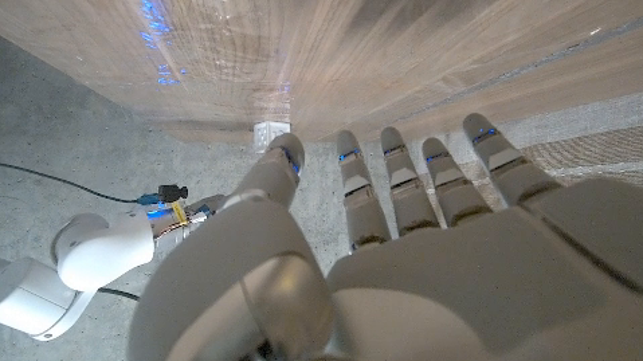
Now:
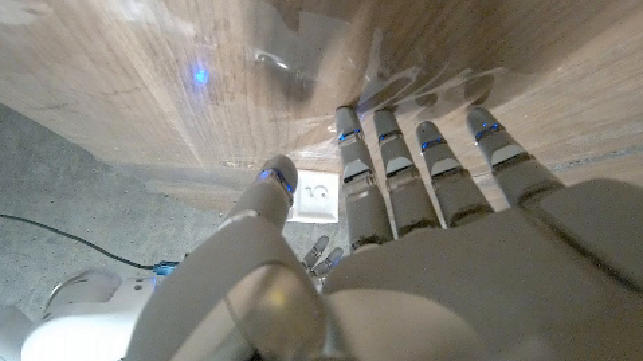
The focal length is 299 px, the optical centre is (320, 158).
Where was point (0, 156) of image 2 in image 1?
out of view
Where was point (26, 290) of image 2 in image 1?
[22, 231]
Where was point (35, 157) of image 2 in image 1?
[0, 97]
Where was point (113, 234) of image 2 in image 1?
[100, 171]
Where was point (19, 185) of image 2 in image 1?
out of view
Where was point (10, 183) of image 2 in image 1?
out of view
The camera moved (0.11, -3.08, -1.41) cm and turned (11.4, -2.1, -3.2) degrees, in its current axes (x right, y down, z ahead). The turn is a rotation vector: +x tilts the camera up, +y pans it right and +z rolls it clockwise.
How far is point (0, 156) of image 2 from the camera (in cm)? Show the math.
In image 1: out of view, so can't triangulate
Estimated depth ≈ 89.7 cm
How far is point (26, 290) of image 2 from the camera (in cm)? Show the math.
In image 1: (22, 231)
Lens distortion: small, but non-square pixels can throw off triangulation
Estimated depth ≈ 81.5 cm
